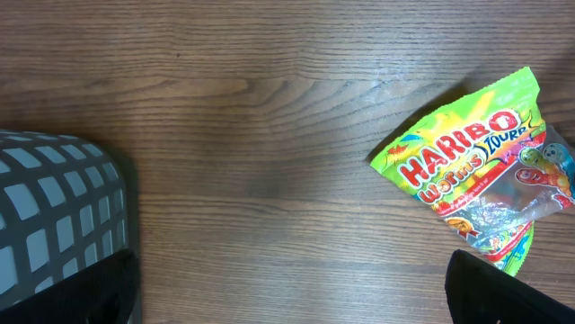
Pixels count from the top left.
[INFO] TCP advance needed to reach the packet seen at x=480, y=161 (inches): 7
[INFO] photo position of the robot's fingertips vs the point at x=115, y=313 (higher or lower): higher
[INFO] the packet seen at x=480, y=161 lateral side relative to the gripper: right
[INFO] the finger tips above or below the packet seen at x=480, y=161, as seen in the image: below
